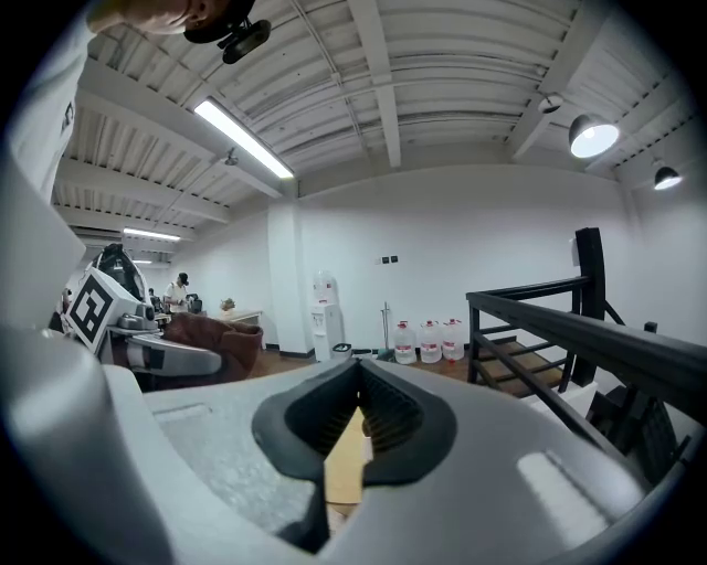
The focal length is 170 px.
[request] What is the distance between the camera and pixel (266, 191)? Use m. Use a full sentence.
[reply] Seen from the camera, pixel (266, 191) lies at a depth of 2.17 metres.
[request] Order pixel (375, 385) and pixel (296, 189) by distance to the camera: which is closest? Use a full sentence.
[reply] Comparing pixel (375, 385) with pixel (296, 189), the nearer to the camera is pixel (375, 385).
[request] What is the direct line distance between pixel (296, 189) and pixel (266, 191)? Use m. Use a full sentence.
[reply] Between pixel (296, 189) and pixel (266, 191), the distance is 0.48 metres.
